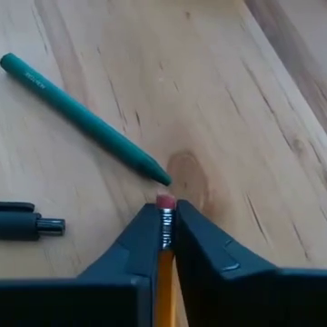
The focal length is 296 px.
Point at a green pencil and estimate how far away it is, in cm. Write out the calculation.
Position in the image: (83, 118)
Edges: (2, 58), (170, 183)
Size in pixels = sqrt((170 - 2)^2 + (183 - 58)^2) = 209 px
Physical size: about 7.2 cm
Distance from the camera = focal length * physical size / size in pixels = 296 * 7.2 / 209 = 10.2 cm
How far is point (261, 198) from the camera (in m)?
0.098
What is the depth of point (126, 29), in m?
0.112
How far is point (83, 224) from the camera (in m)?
0.092
